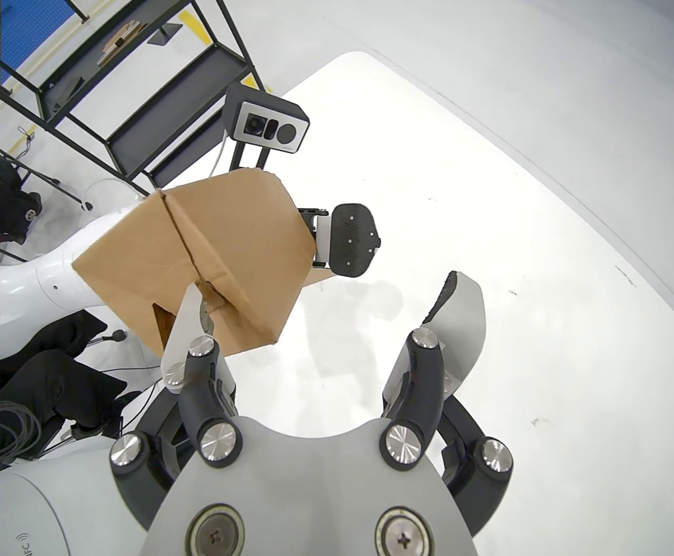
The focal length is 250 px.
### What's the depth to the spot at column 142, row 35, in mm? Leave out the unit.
757

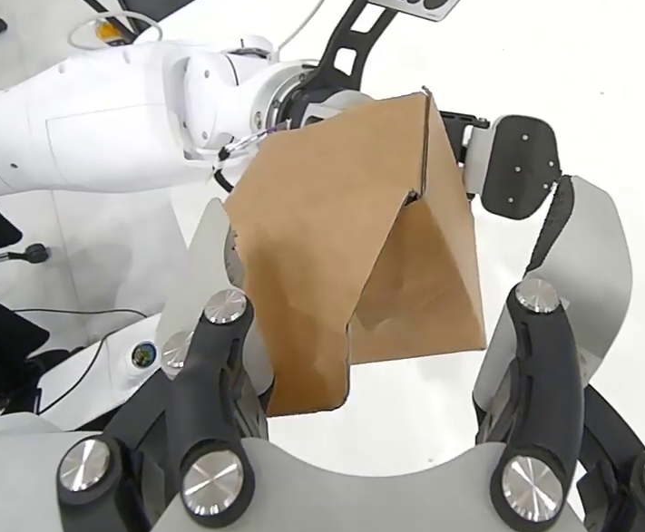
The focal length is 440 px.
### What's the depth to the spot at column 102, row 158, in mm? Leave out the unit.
308

